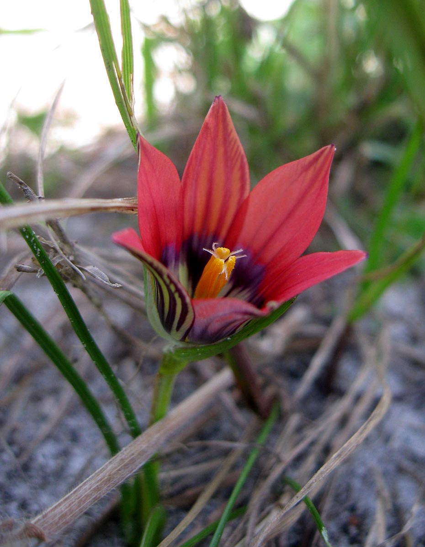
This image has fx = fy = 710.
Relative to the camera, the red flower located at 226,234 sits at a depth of 11.1 cm.
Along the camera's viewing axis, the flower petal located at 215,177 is 10.5 cm out.
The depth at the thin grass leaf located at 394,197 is 14.5 cm.
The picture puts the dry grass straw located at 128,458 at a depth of 10.6 cm.
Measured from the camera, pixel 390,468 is 13.7 cm away.
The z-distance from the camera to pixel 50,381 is 15.1 cm.
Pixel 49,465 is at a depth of 12.9 cm.
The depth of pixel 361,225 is 19.8 cm.
